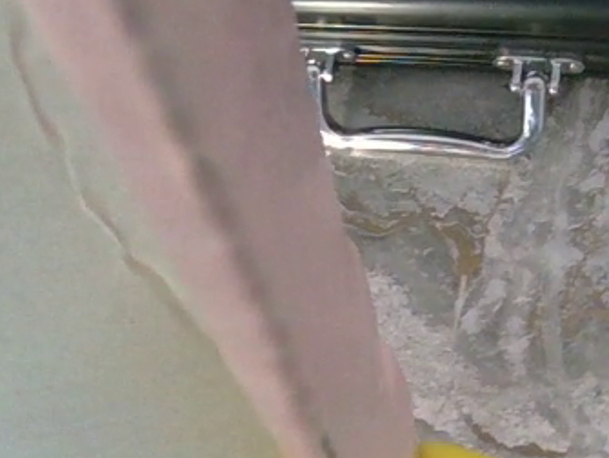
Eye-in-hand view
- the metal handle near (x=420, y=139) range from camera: 30.4 cm
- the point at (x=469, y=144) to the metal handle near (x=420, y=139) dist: 2.2 cm
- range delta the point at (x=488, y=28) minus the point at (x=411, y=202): -4.5 cm
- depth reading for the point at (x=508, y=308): 28.2 cm
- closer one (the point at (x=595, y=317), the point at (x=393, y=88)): The point at (x=595, y=317)
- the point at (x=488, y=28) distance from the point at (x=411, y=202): 8.2 cm
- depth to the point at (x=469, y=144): 29.6 cm
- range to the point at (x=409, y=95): 32.0 cm
